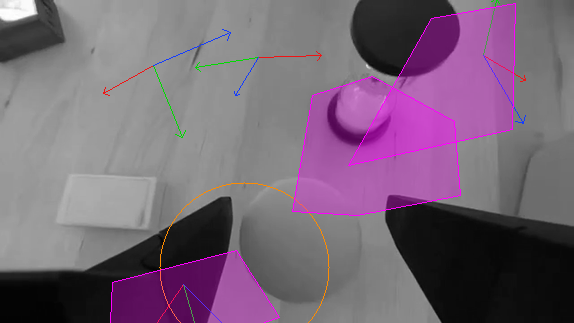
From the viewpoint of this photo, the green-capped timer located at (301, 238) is 10.3 centimeters away.
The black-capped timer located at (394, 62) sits 12.2 centimeters from the camera.
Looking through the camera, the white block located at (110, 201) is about 19.1 centimeters away.
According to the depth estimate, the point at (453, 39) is 12.5 centimeters from the camera.
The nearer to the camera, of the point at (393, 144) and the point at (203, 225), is the point at (203, 225).
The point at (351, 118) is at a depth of 19.9 centimeters.
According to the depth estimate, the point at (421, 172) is 20.9 centimeters from the camera.
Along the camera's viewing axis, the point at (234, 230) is 20.0 centimeters out.
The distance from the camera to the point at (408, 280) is 18.9 centimeters.
